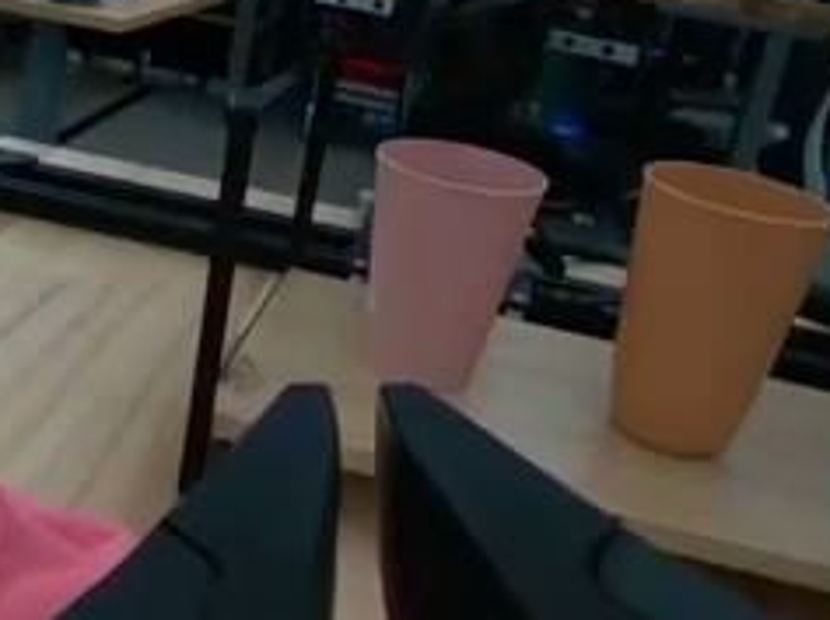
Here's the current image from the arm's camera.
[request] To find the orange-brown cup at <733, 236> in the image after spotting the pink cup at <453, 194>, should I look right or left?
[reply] right
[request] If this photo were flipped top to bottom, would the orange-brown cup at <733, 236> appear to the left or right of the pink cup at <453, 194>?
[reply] right
